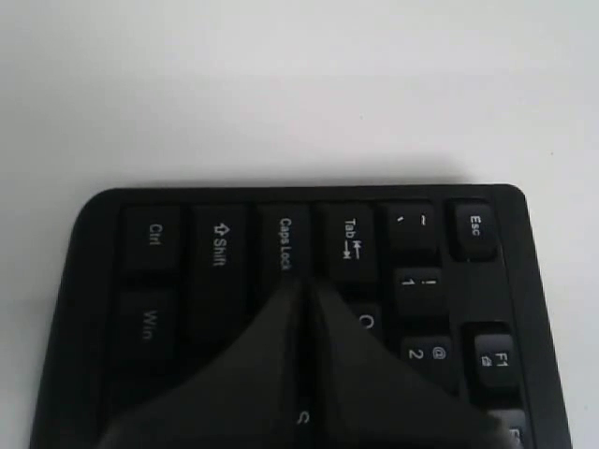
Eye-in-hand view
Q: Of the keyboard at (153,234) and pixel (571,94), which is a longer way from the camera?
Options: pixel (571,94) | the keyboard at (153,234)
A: pixel (571,94)
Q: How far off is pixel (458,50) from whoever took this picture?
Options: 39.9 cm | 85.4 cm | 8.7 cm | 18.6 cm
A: 18.6 cm
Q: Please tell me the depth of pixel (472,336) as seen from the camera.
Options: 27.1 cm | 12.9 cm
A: 12.9 cm
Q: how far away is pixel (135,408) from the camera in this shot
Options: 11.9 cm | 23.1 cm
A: 11.9 cm
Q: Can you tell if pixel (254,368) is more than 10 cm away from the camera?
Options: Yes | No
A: No
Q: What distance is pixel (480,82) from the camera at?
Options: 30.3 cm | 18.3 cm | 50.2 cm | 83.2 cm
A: 18.3 cm
